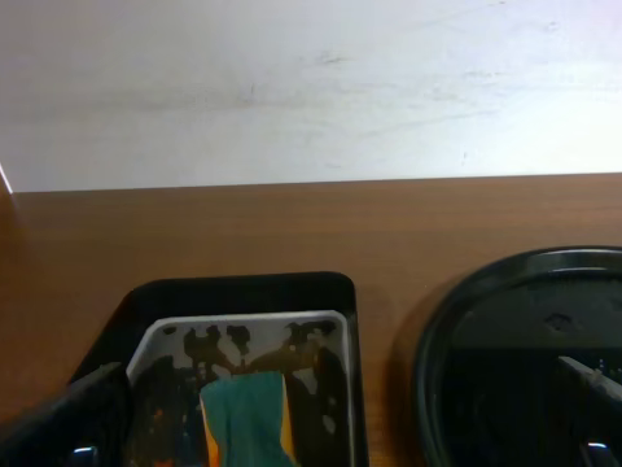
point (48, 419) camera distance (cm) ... 7.3
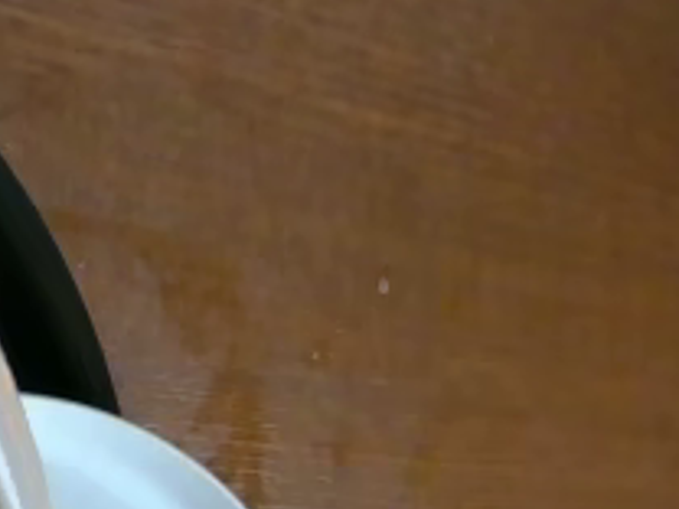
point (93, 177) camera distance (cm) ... 29.9
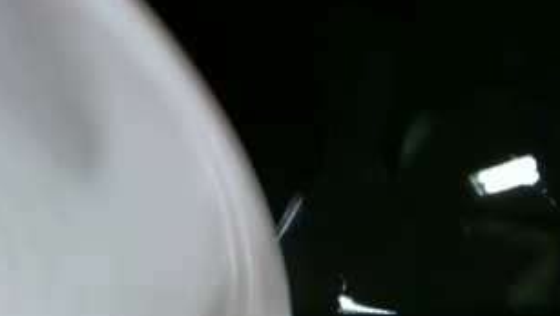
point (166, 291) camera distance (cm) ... 12.5
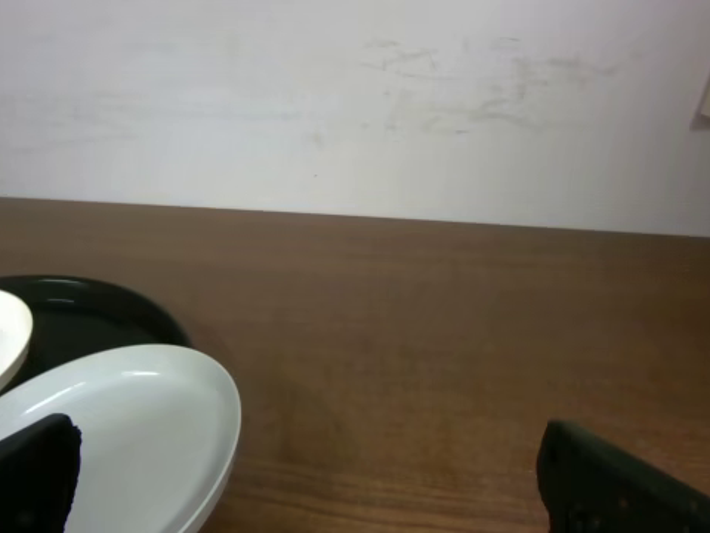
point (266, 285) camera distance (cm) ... 47.5
